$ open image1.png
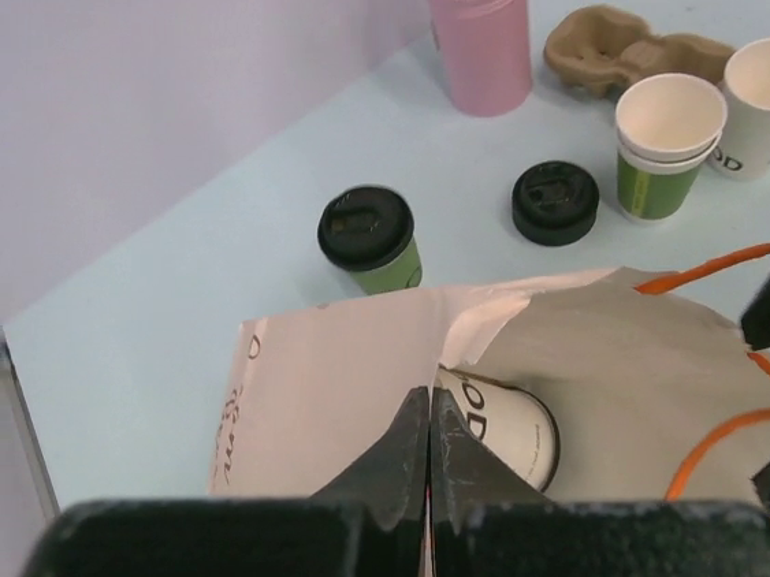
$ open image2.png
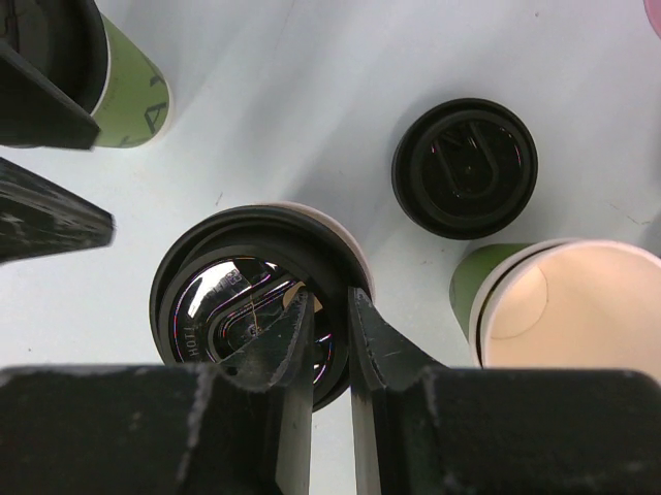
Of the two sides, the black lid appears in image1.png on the right.
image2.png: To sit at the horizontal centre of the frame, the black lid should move left.
